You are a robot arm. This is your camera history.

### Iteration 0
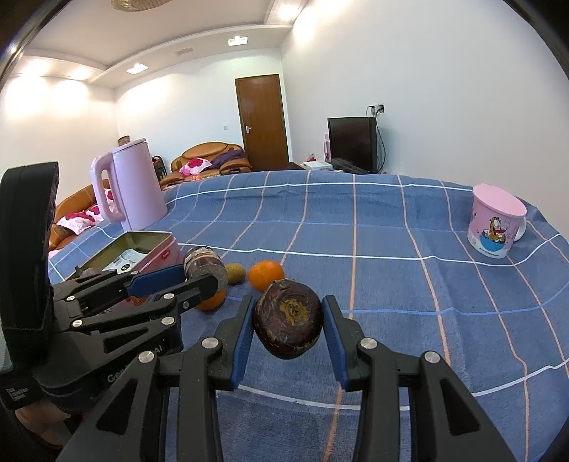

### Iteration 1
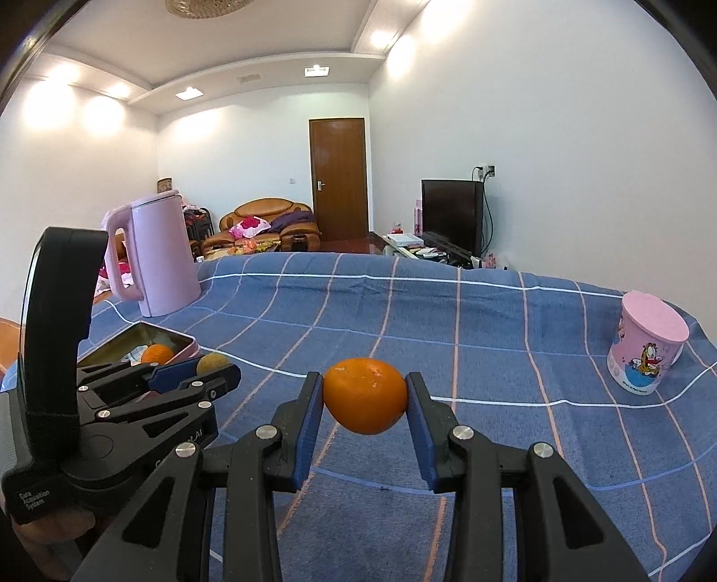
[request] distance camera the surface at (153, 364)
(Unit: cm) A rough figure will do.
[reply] From the lens, the surface at (153, 364) is about 14 cm away.
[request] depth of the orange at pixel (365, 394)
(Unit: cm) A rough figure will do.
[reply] Relative to the camera, the orange at pixel (365, 394) sits at a depth of 10 cm.
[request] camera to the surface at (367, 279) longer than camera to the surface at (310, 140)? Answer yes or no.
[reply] No.
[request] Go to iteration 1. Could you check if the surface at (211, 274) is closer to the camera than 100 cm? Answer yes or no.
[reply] Yes.
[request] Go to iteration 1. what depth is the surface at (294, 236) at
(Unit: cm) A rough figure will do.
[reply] Along the camera's viewing axis, the surface at (294, 236) is 318 cm out.
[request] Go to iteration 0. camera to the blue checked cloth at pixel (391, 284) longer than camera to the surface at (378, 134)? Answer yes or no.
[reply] No.
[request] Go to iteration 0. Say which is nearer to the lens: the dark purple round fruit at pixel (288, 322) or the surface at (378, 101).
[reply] Comparing the dark purple round fruit at pixel (288, 322) and the surface at (378, 101), the smaller distance from the camera belongs to the dark purple round fruit at pixel (288, 322).
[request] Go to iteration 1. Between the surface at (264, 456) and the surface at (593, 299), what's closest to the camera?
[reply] When the surface at (264, 456) and the surface at (593, 299) are compared by distance to the camera, the closer is the surface at (264, 456).
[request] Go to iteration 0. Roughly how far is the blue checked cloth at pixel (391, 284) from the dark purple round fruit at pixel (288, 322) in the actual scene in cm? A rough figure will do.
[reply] The segment joining the blue checked cloth at pixel (391, 284) and the dark purple round fruit at pixel (288, 322) has a length of 16 cm.
